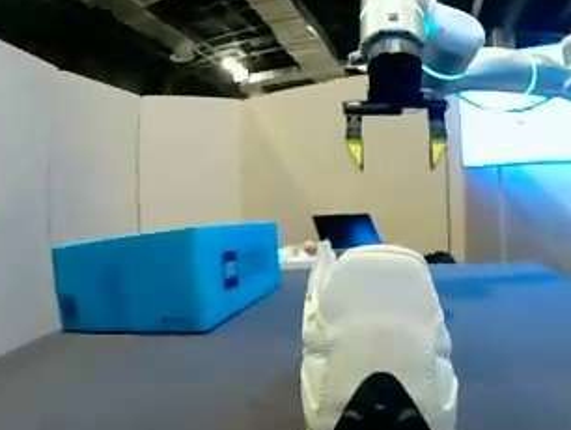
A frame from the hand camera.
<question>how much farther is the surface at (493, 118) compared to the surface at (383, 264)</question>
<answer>1.74 m</answer>
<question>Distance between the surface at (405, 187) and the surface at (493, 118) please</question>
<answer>0.72 m</answer>
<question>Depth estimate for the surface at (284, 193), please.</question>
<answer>2.81 m</answer>
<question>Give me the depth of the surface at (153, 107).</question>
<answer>2.67 m</answer>
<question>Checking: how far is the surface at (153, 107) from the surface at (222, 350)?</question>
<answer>2.59 m</answer>
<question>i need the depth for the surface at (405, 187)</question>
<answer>2.39 m</answer>
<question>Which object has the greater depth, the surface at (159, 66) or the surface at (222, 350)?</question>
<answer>the surface at (159, 66)</answer>
